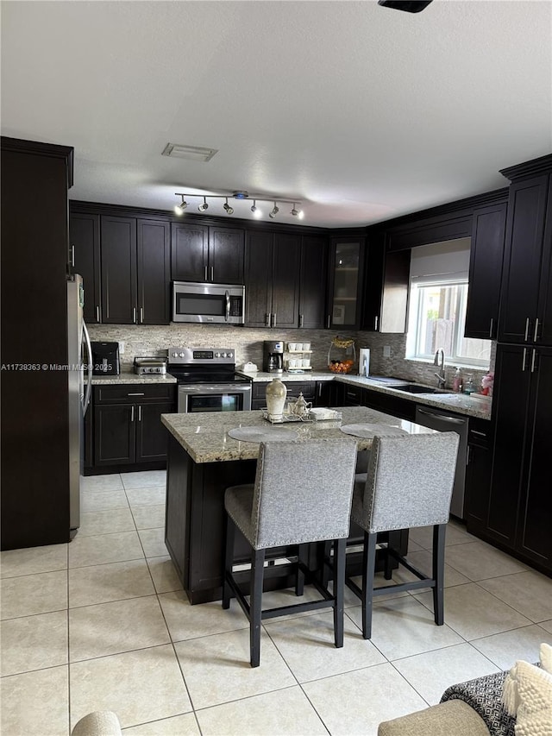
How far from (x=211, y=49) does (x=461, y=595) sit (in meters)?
2.97

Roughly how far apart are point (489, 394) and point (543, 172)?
178 centimetres

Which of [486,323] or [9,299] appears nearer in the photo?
[9,299]

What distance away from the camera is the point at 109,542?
3.40 metres

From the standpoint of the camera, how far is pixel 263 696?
6.74 feet

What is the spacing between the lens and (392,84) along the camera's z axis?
2158 mm

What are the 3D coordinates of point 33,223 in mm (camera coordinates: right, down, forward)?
(-1469, -871, 3090)

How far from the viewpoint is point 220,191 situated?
415 cm

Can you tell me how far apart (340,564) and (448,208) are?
322 cm

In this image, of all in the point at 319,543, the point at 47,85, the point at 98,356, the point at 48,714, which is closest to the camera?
the point at 48,714

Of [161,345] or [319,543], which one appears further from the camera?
[161,345]

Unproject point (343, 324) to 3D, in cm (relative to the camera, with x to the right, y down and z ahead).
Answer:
(77, -49, 577)

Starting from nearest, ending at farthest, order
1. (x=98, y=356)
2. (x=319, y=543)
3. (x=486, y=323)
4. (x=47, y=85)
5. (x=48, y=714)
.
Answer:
1. (x=48, y=714)
2. (x=47, y=85)
3. (x=319, y=543)
4. (x=486, y=323)
5. (x=98, y=356)

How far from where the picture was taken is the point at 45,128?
281 centimetres

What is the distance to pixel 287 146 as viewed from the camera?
2973mm

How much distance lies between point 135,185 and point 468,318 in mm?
2837

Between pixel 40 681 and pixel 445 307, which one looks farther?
pixel 445 307

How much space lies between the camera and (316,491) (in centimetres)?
225

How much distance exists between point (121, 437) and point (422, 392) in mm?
2873

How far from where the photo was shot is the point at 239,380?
17.5 feet

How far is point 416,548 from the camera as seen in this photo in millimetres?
3494

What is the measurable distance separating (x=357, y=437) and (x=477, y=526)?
5.29ft

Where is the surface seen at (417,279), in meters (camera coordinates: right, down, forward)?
(1.46, -0.91, 5.27)
